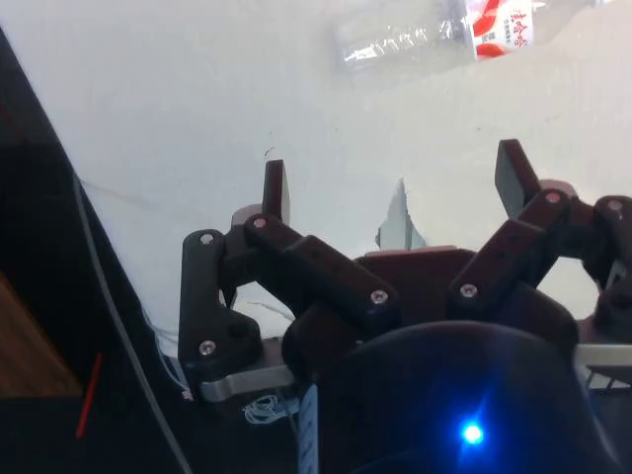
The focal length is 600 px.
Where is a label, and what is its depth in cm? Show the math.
Pixel: (501, 24)
Edges: (470, 30), (532, 25)
Apparent size = √((532 - 470)² + (30 - 25)²) = 62 px
Real size ≈ 4.9 cm
Depth = focal length × real size / apparent size = 600 × 4.9 / 62 = 47.4 cm
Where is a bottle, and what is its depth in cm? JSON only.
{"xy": [437, 35], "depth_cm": 55.7}
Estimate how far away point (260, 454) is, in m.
1.131
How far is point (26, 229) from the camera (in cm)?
121.9
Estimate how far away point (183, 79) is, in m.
0.593
